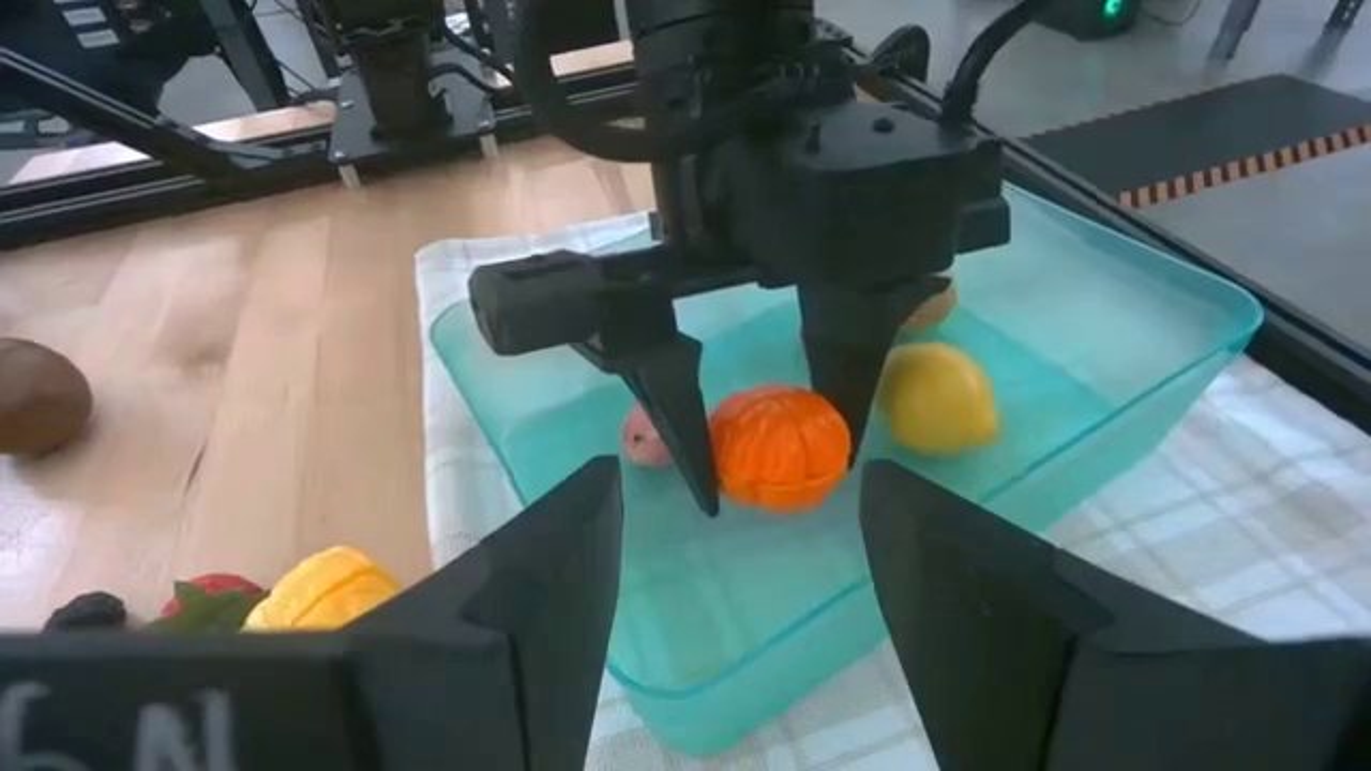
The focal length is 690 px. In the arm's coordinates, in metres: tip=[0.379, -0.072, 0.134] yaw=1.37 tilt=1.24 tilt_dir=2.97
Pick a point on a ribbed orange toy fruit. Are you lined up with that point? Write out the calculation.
Ribbed orange toy fruit: pixel (782, 448)
Where the gripper would land if it went straight down: below the picture
Offset right in the picture ≈ 0.015 m
Offset up in the picture ≈ 0.093 m
Picture right, in the arm's axes = (cos(yaw), sin(yaw)) = (cos(1.37), sin(1.37)) = (0.199, 0.980)
Picture up, in the arm's axes = (-sin(yaw), cos(yaw)) = (-0.980, 0.199)
Move = offset right * picture right + offset up * picture up = 0.015 * (0.199, 0.980) + 0.093 * (-0.980, 0.199) = (-0.088, 0.033) m
Goal = tip + move = (0.379, -0.072) + (-0.088, 0.033) = (0.291, -0.039) m
Length of the move = sqrt((-0.088)^2 + 0.033^2) = 0.094 m
Lined up (within 0.02 m)? 0.094 >= 0.02, so no
